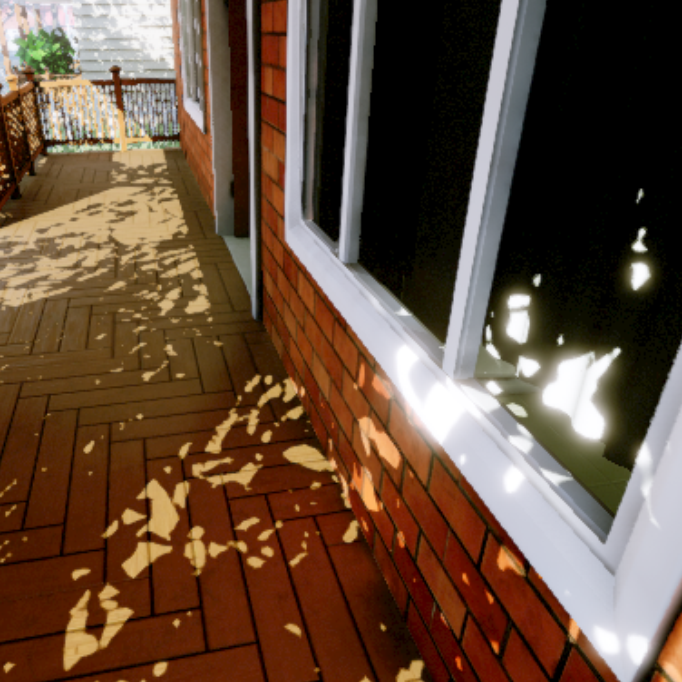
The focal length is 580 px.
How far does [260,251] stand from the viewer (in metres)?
3.19

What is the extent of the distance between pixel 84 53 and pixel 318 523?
51.3ft

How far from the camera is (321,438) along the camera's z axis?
2391 mm

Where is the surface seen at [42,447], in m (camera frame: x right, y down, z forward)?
(-1.24, 0.44, 2.25)

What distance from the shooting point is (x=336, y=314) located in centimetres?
204

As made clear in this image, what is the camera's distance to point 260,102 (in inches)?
111

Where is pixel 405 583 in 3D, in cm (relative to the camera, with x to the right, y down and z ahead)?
(17, 69, 169)

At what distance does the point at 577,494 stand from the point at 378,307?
0.79 m

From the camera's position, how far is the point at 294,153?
2.29 meters

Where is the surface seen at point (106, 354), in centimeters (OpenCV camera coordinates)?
(-126, 7, 293)

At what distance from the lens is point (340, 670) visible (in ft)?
5.17

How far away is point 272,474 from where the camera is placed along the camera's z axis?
2.23 m

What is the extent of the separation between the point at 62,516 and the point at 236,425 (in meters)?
0.80

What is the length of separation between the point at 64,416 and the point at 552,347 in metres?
2.08

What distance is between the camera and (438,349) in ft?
4.83

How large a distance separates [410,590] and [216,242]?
3.50 metres

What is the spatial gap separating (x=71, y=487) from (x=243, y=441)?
27.5 inches

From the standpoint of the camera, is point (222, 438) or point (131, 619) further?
point (222, 438)

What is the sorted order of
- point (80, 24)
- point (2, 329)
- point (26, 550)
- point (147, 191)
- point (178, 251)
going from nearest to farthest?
point (26, 550) < point (2, 329) < point (178, 251) < point (147, 191) < point (80, 24)

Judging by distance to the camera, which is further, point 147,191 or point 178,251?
point 147,191

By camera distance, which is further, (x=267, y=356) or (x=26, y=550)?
(x=267, y=356)

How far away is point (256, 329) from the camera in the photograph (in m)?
3.29

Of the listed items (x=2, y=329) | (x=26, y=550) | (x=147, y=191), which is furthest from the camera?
(x=147, y=191)
